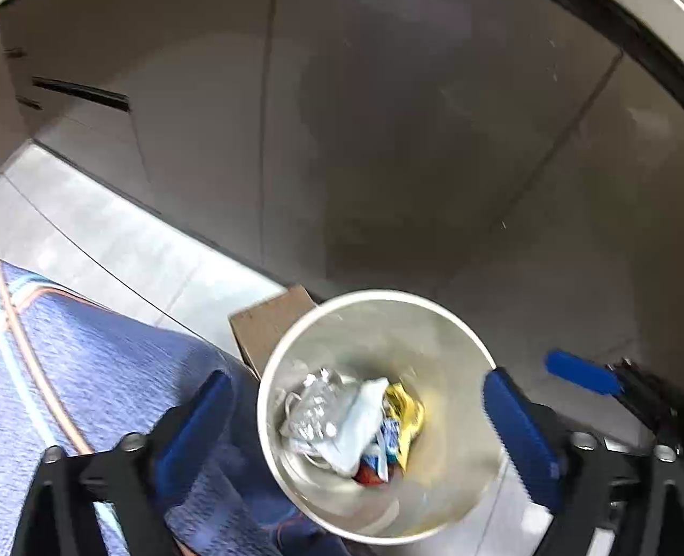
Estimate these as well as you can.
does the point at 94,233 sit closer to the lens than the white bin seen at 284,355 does nope
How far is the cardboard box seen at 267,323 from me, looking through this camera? 48.2 cm
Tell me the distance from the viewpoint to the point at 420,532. 17.3 cm
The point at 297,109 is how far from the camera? 37.0 cm
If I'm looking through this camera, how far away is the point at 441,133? 31.5 cm
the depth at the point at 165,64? 37.8 cm
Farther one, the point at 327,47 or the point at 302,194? the point at 302,194
